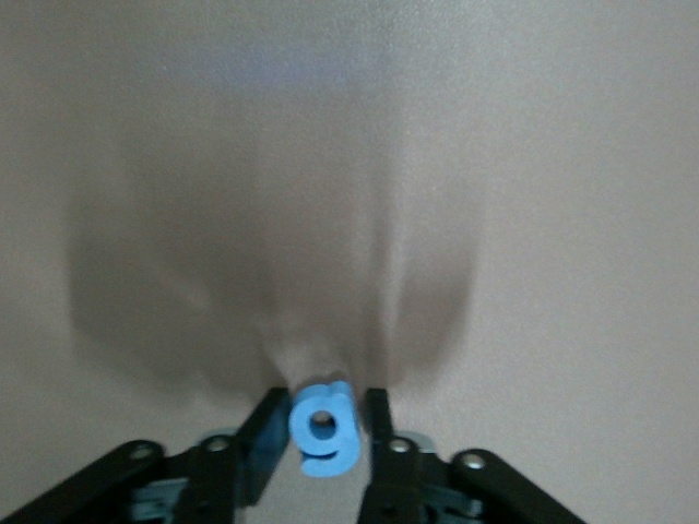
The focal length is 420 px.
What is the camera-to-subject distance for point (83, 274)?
0.467ft

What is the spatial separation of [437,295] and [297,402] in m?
0.060

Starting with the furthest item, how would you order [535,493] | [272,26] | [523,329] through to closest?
[523,329] > [272,26] > [535,493]

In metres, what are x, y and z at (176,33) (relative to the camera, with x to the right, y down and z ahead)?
(-0.054, -0.072, 0.129)

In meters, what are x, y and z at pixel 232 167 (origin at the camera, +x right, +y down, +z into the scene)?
(-0.039, -0.032, 0.137)

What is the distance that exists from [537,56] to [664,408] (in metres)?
0.139

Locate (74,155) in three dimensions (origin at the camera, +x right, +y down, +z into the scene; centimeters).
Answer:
(-8.9, -3.6, 13.5)

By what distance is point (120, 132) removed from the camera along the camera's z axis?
0.134m

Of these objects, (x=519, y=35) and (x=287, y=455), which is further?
(x=287, y=455)

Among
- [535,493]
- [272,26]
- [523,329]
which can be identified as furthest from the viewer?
[523,329]

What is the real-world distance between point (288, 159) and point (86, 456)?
132 millimetres

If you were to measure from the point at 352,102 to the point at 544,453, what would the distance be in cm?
14.9

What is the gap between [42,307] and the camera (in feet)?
0.472

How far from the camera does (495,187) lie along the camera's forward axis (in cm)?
14.2

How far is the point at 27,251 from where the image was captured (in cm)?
14.0

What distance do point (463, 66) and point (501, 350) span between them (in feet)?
0.324

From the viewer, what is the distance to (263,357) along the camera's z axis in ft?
0.495

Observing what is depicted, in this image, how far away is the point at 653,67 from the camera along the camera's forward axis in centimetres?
13.6

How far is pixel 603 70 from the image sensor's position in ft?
0.446

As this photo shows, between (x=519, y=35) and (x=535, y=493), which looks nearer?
(x=535, y=493)

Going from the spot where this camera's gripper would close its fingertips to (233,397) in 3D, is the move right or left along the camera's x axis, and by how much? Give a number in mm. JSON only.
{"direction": "left", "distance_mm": 33}

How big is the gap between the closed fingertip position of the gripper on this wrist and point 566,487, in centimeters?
9.9

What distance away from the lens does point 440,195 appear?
5.59 inches

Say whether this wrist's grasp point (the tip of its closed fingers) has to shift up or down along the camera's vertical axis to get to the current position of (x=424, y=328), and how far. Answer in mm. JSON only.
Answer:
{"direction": "up", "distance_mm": 40}

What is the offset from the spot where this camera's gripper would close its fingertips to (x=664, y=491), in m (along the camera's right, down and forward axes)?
(0.136, 0.028, 0.005)

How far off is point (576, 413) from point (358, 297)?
96 millimetres

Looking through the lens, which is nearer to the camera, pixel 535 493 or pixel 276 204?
pixel 535 493
